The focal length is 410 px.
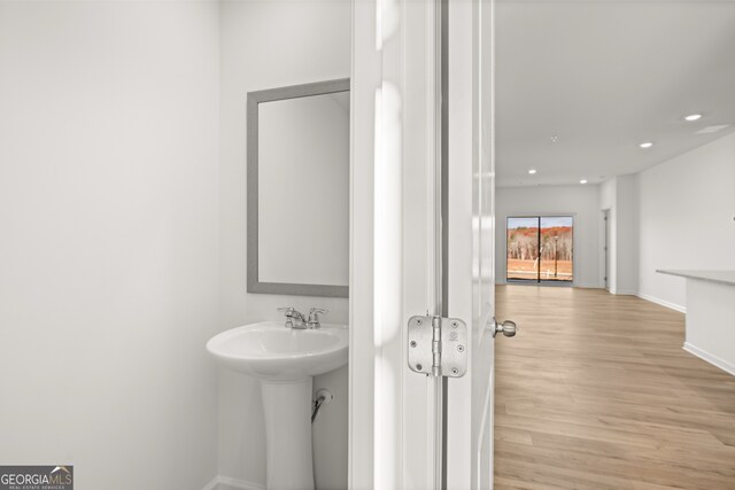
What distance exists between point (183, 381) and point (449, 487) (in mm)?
1489

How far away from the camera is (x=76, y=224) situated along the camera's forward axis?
131 centimetres

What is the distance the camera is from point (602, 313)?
673 cm

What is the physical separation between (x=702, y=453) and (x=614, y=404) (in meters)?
0.68

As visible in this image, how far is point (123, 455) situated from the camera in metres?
1.46

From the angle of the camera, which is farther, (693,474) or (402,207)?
(693,474)

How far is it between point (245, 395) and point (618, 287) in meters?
9.65

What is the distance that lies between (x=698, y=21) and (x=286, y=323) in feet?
10.9

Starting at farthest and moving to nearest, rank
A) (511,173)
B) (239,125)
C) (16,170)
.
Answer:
1. (511,173)
2. (239,125)
3. (16,170)

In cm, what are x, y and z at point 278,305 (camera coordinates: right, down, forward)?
(-40, 28, 184)

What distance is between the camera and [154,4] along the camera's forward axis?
160cm

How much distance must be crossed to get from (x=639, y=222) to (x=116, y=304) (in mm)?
10041

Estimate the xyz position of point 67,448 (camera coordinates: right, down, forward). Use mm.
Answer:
(-947, 641, 1279)

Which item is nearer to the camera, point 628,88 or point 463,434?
point 463,434

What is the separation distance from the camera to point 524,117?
490cm

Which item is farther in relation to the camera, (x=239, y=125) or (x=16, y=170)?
(x=239, y=125)

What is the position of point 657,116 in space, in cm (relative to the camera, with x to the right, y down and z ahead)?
(344, -153, 481)

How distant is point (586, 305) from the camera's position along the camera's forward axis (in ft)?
24.9

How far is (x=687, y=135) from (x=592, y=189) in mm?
5149

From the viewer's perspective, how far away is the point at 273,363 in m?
1.33

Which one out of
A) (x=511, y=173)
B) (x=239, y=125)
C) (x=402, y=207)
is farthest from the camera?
(x=511, y=173)

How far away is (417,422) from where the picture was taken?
549 millimetres

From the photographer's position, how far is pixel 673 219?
714cm
